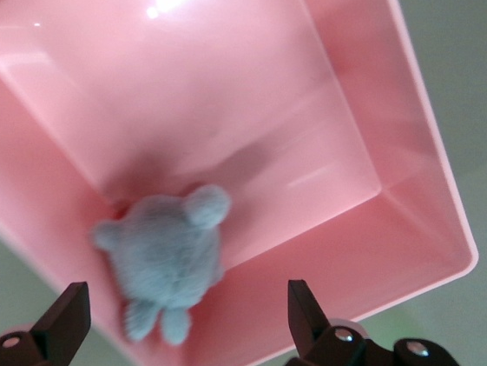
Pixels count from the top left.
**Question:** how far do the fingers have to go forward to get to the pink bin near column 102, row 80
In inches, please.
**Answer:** 4.3 in

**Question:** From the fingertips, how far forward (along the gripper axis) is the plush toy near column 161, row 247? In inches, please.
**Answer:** 3.2 in

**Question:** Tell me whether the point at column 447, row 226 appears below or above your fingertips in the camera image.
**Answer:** above

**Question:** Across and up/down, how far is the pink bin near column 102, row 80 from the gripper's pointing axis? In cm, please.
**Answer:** left by 7.3 cm / up by 11.2 cm

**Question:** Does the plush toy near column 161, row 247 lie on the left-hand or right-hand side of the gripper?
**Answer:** left

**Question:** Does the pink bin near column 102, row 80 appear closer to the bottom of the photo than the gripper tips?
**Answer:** no

